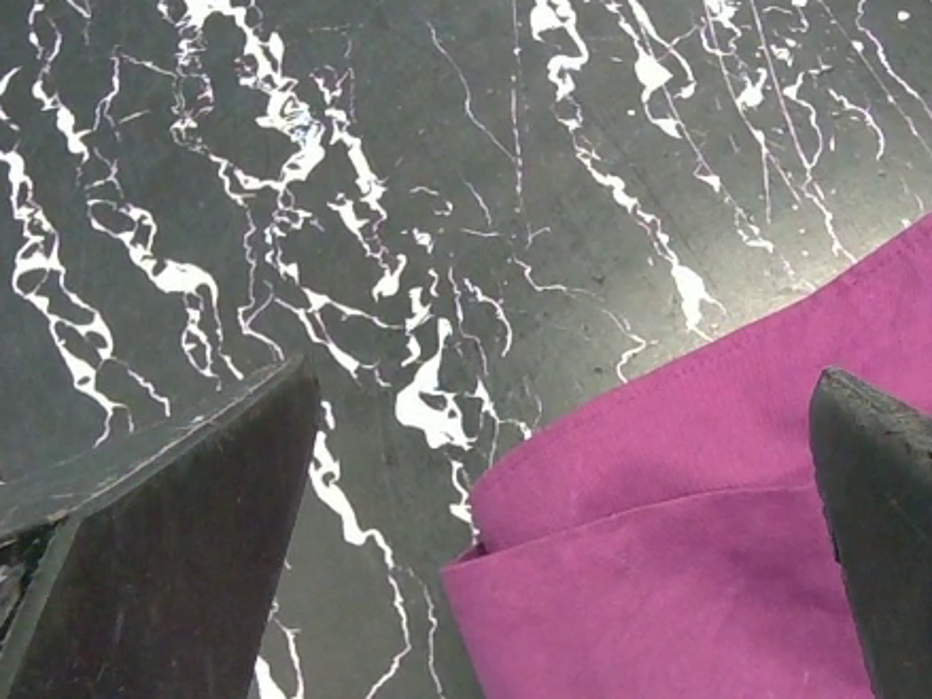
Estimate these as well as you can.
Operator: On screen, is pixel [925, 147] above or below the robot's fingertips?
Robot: Above.
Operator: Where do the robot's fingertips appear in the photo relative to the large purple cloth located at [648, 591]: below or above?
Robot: Above.
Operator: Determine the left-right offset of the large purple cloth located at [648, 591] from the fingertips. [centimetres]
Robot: Right: 2.7 centimetres.
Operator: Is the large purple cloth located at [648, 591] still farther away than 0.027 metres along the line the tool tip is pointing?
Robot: No.
